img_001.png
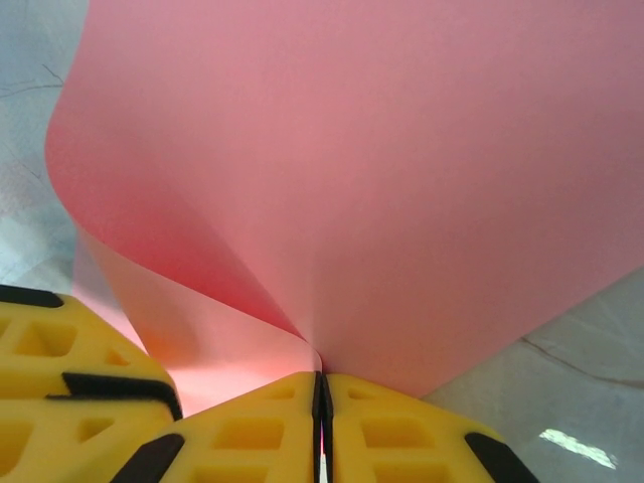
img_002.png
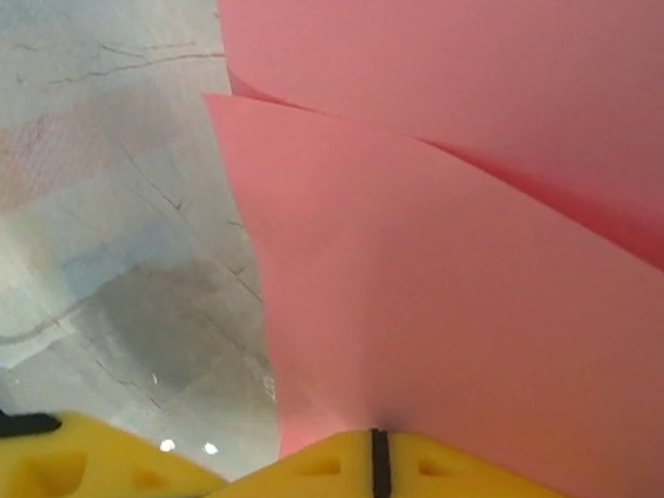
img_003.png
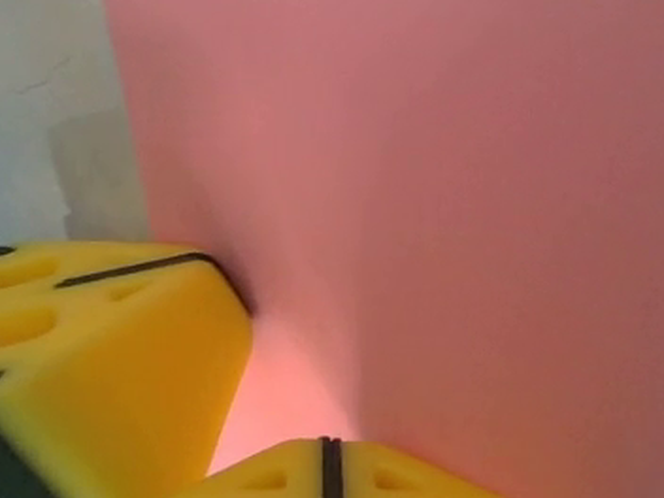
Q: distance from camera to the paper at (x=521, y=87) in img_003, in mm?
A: 74
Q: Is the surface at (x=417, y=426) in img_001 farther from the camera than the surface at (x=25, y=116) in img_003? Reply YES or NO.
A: NO.
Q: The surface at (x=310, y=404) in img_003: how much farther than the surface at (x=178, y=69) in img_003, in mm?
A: 20
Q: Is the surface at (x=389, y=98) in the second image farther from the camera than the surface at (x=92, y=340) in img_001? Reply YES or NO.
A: NO.
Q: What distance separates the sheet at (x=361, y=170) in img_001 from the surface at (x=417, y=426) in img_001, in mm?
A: 44
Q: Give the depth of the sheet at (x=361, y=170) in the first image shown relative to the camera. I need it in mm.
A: 63
